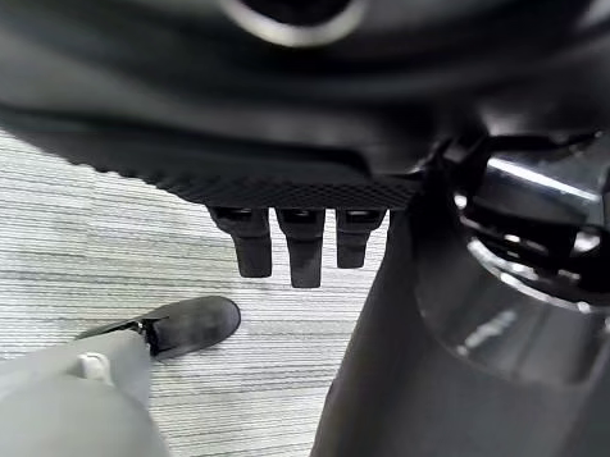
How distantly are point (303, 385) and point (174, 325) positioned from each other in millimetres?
244

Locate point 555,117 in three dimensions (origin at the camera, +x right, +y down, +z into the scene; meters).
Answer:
(0.038, -0.017, 0.056)

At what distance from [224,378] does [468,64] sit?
0.640 m

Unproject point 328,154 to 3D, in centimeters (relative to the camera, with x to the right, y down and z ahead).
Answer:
(0.4, -1.2, 6.6)

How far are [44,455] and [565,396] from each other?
0.186 meters

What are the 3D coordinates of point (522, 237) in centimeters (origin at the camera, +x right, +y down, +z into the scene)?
(4.3, 0.2, 7.1)

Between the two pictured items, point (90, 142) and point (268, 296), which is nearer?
point (90, 142)

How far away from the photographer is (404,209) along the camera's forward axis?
8.6 cm

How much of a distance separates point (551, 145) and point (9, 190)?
673 millimetres

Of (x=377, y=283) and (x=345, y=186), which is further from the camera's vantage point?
(x=377, y=283)

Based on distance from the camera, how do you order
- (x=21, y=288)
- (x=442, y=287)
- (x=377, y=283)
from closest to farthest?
(x=442, y=287) → (x=377, y=283) → (x=21, y=288)

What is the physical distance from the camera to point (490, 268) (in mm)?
67

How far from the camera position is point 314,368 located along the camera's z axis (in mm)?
655

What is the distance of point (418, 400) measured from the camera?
0.083m

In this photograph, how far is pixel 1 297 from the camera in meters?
0.565

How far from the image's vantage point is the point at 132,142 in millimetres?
67

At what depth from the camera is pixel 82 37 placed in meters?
0.053

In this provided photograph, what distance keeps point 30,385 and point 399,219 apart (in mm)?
250

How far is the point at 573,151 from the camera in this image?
6.2 cm

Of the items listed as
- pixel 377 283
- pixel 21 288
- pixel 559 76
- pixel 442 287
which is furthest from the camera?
pixel 21 288

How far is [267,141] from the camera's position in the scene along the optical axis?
0.211 feet

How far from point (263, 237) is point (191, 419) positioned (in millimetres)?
560

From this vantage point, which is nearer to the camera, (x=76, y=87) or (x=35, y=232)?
(x=76, y=87)
